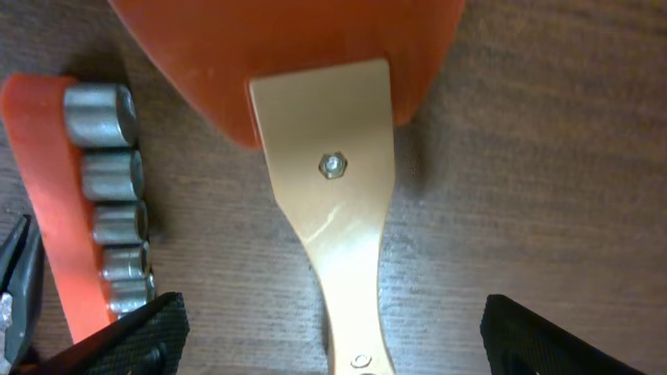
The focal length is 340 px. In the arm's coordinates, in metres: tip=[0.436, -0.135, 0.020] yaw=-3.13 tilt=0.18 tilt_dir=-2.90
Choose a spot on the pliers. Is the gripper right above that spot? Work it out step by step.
Pliers: at (22, 250)
Where the gripper would land: (324, 285)
Offset right in the image ~ -0.084 m
Offset up in the image ~ 0.016 m
Image right, in the arm's axes = (cos(yaw), sin(yaw)) = (cos(-3.13), sin(-3.13)) = (-1.000, -0.012)
Image up, in the arm's axes = (-sin(yaw), cos(yaw)) = (0.012, -1.000)
Move = offset right * image right + offset up * image up = -0.084 * (-1.000, -0.012) + 0.016 * (0.012, -1.000) = (0.084, -0.015) m
Target = tip + move = (0.436, -0.135) + (0.084, -0.015) = (0.520, -0.150) m
Length of the move = sqrt(0.084**2 + (-0.015)**2) = 0.085 m
Lined up (within 0.02 m)? 0.085 >= 0.02, so no
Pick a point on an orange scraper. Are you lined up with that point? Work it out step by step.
Orange scraper: at (302, 72)
Where the gripper would land: (324, 285)
Offset right in the image ~ -0.004 m
Offset up in the image ~ 0.063 m
Image right, in the arm's axes = (cos(yaw), sin(yaw)) = (cos(-3.13), sin(-3.13)) = (-1.000, -0.012)
Image up, in the arm's axes = (-sin(yaw), cos(yaw)) = (0.012, -1.000)
Move = offset right * image right + offset up * image up = -0.004 * (-1.000, -0.012) + 0.063 * (0.012, -1.000) = (0.005, -0.063) m
Target = tip + move = (0.436, -0.135) + (0.005, -0.063) = (0.441, -0.198) m
Length of the move = sqrt(0.005**2 + (-0.063)**2) = 0.063 m
Lined up (within 0.02 m)? 0.063 >= 0.02, so no
